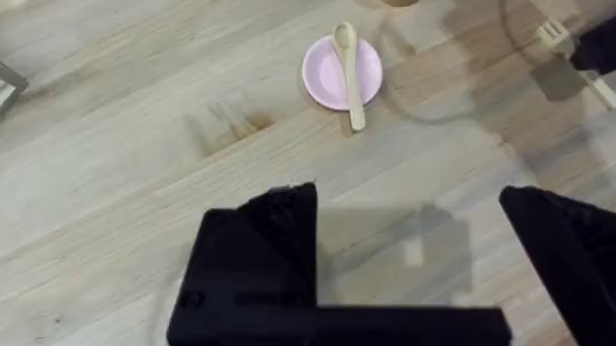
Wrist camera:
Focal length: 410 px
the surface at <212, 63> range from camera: 0.411 m
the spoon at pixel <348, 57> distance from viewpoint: 0.395 m
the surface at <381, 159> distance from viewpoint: 0.397 m
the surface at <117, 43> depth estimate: 0.414 m
